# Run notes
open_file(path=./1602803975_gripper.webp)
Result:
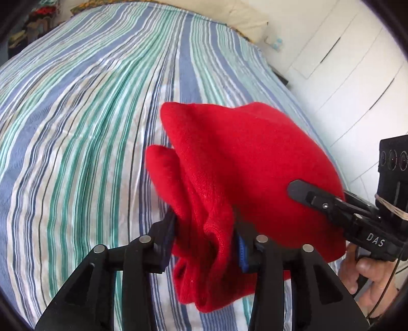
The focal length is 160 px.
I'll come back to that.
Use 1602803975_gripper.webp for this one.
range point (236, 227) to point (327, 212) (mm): 87
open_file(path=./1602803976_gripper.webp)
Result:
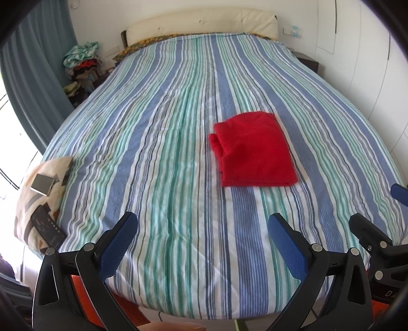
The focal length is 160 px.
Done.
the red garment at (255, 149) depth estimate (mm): 373
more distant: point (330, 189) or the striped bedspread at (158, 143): striped bedspread at (158, 143)
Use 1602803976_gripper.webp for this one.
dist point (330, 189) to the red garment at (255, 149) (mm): 222
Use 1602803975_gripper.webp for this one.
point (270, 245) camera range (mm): 67
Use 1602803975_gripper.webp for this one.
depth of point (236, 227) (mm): 89
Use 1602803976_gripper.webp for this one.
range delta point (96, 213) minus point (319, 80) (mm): -315
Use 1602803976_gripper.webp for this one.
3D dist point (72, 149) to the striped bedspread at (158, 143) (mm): 451
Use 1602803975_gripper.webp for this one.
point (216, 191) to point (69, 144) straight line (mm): 227
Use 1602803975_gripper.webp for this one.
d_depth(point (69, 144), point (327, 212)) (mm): 71
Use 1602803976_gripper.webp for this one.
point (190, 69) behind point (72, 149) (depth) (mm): 372
